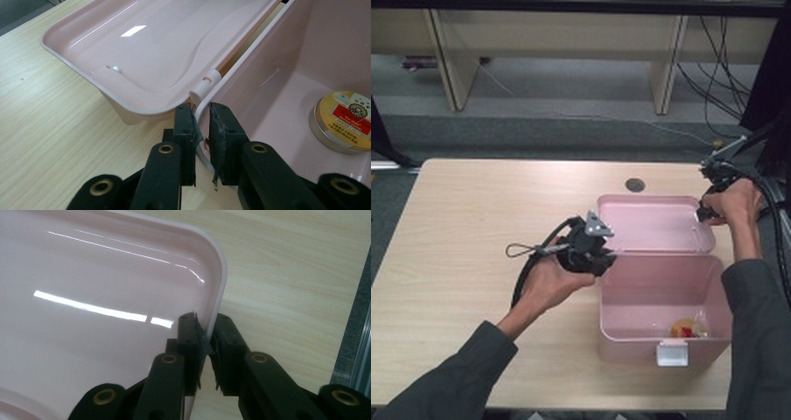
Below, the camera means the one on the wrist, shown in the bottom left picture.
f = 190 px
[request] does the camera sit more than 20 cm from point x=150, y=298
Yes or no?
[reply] No
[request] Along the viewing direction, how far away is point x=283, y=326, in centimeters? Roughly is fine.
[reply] ~20 cm
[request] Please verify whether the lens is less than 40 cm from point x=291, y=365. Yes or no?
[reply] Yes
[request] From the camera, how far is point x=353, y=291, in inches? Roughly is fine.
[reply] ~7 in
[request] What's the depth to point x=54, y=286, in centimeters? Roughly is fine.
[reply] ~16 cm
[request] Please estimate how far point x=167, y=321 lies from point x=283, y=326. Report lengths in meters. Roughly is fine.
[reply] ~0.13 m
